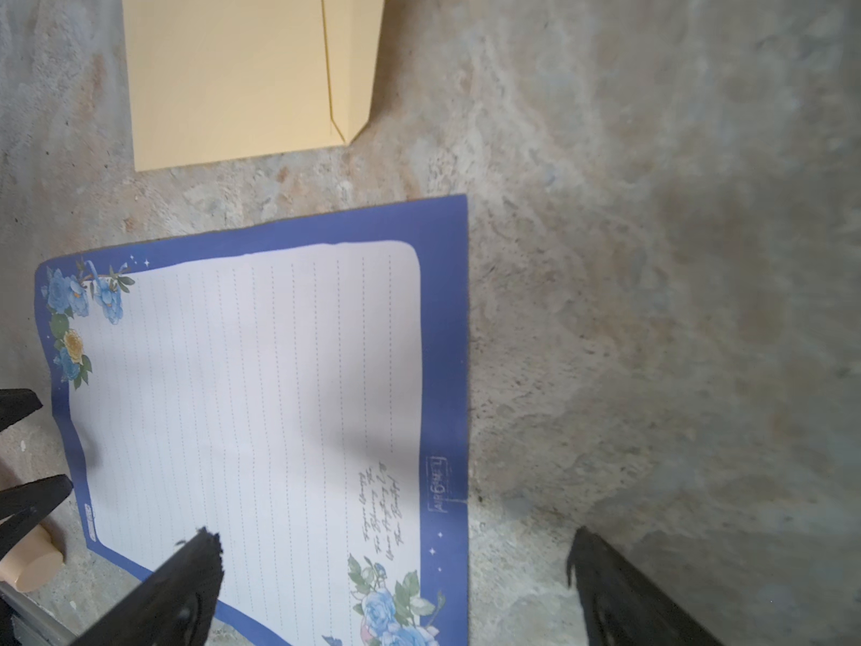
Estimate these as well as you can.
need to line up on the envelope, how much each way
Report lengths in cm. Tell me briefly.
Shift it 4.8 cm left and 11.0 cm up.
In the direction the gripper is pointing, how far off is the envelope? Report lengths in cm. Tell me briefly.
Around 9.1 cm forward.
